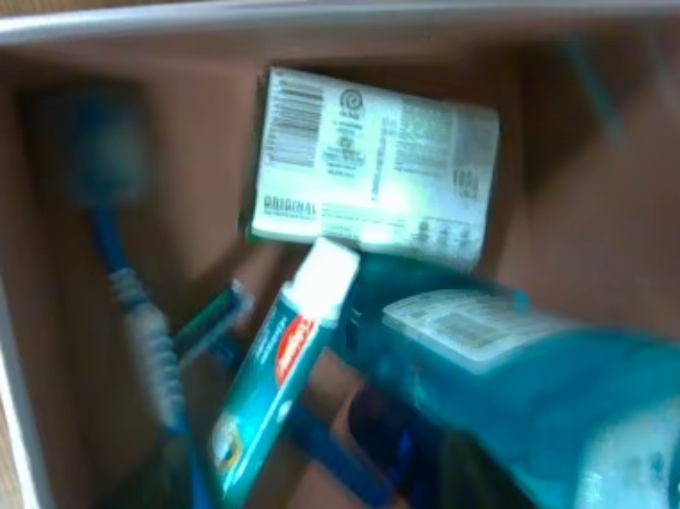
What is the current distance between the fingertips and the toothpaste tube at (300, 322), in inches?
3.7 in
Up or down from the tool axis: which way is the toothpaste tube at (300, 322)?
down
